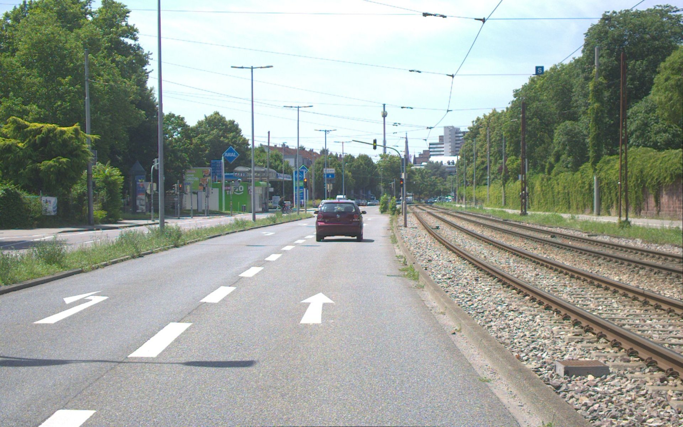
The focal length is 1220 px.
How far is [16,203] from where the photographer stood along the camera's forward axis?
66.2 meters

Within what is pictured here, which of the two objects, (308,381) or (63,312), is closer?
(308,381)

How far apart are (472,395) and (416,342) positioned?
11.5 feet

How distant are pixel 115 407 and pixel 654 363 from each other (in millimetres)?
4499

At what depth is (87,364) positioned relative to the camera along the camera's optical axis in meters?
10.6

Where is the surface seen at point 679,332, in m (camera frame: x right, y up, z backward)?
(3.72, -1.34, -13.33)

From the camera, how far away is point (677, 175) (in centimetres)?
5712

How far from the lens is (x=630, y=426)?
7.45m

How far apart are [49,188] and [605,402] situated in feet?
219

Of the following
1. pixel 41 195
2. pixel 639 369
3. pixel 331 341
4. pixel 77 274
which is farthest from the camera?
pixel 41 195

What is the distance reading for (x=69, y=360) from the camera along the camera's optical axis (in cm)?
1094

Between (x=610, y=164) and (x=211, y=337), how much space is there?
212ft

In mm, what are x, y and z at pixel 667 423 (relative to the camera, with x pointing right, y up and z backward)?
(2057, -1333, -7637)

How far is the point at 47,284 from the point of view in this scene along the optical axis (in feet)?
68.1

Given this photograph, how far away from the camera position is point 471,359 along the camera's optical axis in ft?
37.0

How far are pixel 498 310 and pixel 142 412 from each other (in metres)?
8.03

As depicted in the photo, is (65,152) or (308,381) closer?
(308,381)

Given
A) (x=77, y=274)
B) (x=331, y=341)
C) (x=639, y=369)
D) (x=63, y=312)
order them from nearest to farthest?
(x=639, y=369) → (x=331, y=341) → (x=63, y=312) → (x=77, y=274)

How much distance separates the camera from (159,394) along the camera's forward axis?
30.0 ft

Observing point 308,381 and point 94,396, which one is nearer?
point 94,396

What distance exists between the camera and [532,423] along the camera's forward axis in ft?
26.5

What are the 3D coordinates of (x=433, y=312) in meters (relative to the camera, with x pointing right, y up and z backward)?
(1.26, -1.39, -16.43)

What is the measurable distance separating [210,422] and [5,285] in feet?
39.2
